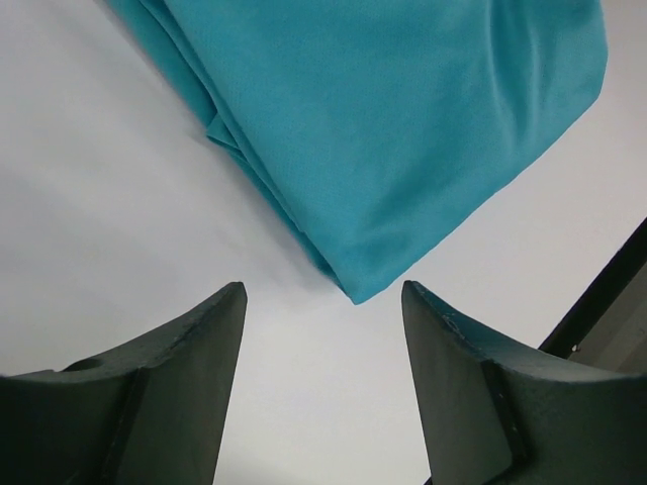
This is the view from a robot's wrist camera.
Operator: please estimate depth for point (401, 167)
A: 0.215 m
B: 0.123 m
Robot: A
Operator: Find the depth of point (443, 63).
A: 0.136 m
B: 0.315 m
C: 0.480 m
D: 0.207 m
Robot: D
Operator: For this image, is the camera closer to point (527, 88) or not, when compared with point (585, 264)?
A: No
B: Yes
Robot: B
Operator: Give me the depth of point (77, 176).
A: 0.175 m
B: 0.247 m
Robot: A
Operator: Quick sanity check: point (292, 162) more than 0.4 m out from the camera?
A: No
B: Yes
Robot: A
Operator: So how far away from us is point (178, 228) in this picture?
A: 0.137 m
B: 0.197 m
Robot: B
